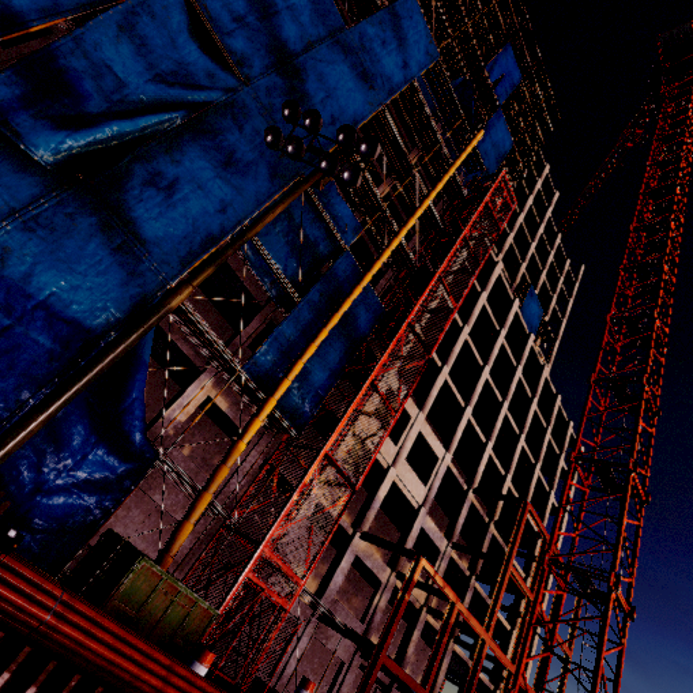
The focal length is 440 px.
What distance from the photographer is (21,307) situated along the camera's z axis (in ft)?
38.1

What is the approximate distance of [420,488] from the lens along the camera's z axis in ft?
89.3

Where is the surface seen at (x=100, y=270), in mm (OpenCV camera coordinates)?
(-7522, -2358, 12973)

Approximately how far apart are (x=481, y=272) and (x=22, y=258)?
32.9 m

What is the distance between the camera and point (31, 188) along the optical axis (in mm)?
11737

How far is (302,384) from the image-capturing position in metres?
18.5

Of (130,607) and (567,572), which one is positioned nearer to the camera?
(130,607)

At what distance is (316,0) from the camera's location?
19.5m

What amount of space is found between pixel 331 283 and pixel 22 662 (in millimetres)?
15624

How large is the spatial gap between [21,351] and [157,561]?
22.9ft

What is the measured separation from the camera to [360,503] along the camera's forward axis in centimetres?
2927

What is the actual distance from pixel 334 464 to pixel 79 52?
1663 centimetres

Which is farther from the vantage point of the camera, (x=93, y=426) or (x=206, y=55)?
(x=206, y=55)

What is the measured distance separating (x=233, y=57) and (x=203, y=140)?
13.2 ft

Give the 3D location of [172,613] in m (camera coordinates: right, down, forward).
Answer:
(-4.61, 6.99, 11.94)

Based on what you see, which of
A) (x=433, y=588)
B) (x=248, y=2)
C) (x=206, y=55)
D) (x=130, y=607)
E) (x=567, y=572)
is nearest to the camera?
(x=130, y=607)

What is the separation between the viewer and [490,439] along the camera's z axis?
33324 millimetres

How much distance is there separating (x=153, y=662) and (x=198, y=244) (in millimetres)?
11792

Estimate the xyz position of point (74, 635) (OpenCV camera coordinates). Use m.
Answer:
(-4.46, 4.69, 7.39)

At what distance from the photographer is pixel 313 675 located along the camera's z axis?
26281mm

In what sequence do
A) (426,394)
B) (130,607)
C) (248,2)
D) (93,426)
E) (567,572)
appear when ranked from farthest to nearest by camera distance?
(426,394) > (567,572) > (248,2) > (93,426) > (130,607)

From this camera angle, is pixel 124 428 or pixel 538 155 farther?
pixel 538 155

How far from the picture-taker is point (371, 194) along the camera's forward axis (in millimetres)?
22640
